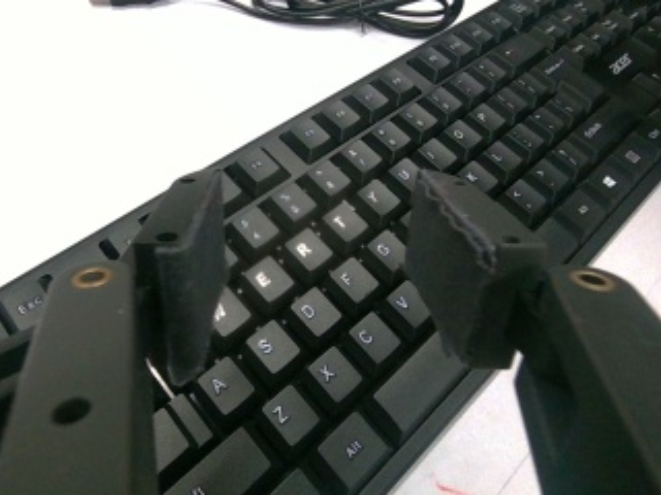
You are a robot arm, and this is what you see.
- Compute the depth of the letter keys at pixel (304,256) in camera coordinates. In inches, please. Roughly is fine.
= 6
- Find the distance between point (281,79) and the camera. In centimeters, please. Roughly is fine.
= 24
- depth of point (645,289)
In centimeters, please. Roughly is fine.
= 21
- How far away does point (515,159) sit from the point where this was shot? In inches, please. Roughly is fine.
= 8
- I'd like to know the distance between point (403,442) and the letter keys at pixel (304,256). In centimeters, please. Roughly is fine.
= 7
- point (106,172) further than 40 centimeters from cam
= No
